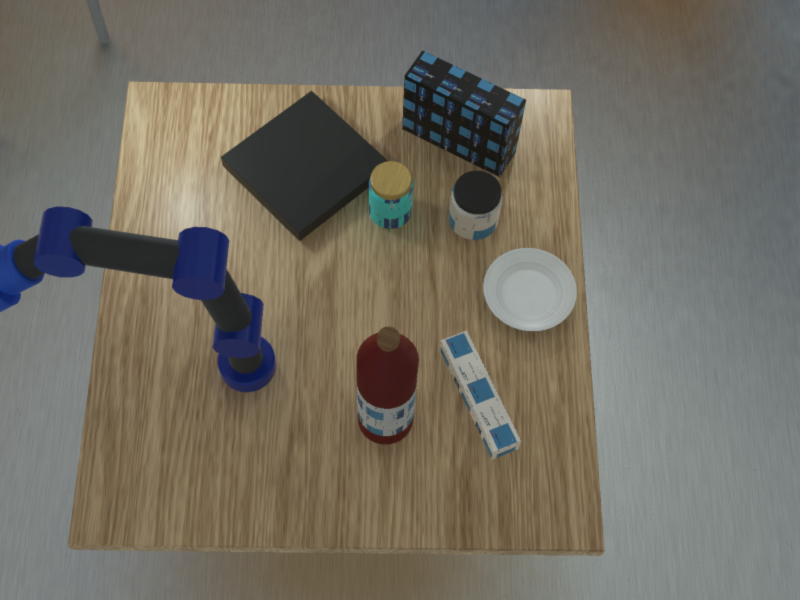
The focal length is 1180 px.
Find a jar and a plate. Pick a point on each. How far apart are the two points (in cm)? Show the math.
Jar: pixel (475, 205), depth ≈ 192.6 cm
Plate: pixel (530, 289), depth ≈ 196.5 cm
Difference in the image plane ≈ 16.6 cm
Depth difference = 196.5 − 192.6 = 3.9 cm
Distance = √(difference in the image plane² + depth difference²) = √(16.6² + 3.9²) = 17.1 cm
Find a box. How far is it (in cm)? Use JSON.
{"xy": [304, 164], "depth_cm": 203.3}
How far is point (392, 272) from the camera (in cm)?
197.8
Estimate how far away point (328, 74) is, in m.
2.949
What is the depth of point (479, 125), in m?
1.969
